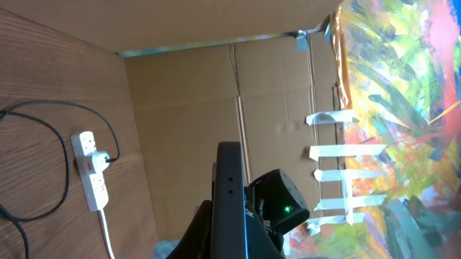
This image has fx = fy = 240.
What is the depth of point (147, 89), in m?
0.949
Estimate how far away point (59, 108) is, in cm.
54.6
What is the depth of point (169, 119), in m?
0.965
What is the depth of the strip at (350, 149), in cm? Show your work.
Physical size ≈ 33.4 cm
Edges: (309, 154), (385, 146)
Apparent size = √((385 - 309)² + (154 - 146)²) = 76 px
Depth = focal length × physical size / apparent size = 240 × 33.4 / 76 = 105.5 cm
